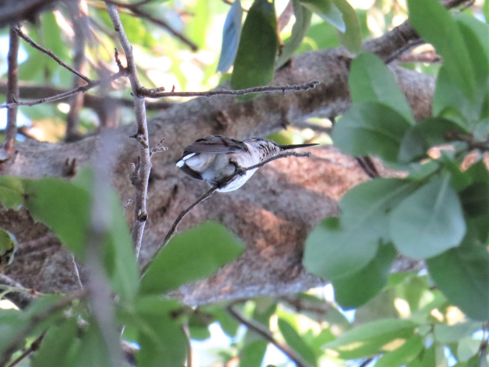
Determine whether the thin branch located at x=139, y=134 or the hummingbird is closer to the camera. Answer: thin branch
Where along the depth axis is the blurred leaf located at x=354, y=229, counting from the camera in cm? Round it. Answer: 29
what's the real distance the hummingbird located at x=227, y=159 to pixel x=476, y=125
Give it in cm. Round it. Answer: 15
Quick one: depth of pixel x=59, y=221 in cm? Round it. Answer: 25
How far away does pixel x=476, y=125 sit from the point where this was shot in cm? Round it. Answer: 30
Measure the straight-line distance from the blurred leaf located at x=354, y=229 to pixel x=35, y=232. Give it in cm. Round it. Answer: 18
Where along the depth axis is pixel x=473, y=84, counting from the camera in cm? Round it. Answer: 30
